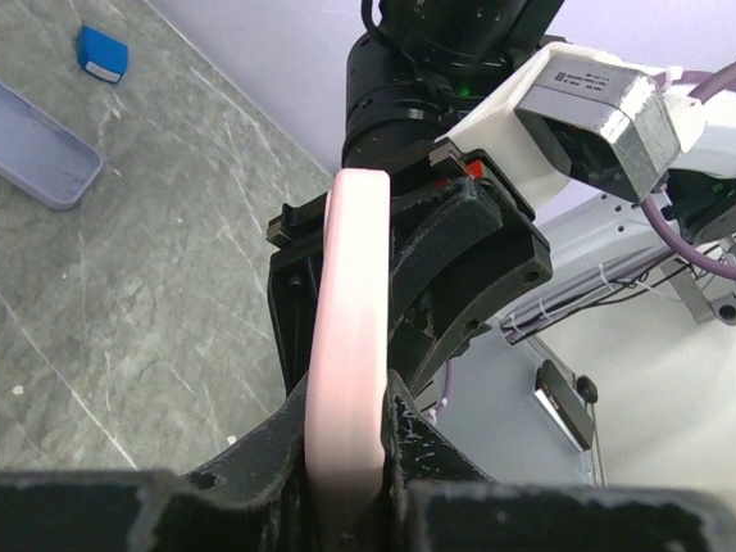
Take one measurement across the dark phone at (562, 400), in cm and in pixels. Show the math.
Actual size ≈ 15.6 cm
Edge pixels: (537, 370), (593, 438)
Size in the image = sqrt((593 - 537)^2 + (438 - 370)^2) = 88 px
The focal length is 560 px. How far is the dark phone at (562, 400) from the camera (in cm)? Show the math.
Depth = focal length * actual size / size in the image = 560 * 15.6 / 88 = 99.3 cm
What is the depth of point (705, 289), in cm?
85.7
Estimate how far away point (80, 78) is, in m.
0.520
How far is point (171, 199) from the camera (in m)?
0.532
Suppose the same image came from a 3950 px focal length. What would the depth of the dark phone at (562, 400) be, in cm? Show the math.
Depth = focal length * actual size / size in the image = 3950 * 15.6 / 88 = 700.2 cm
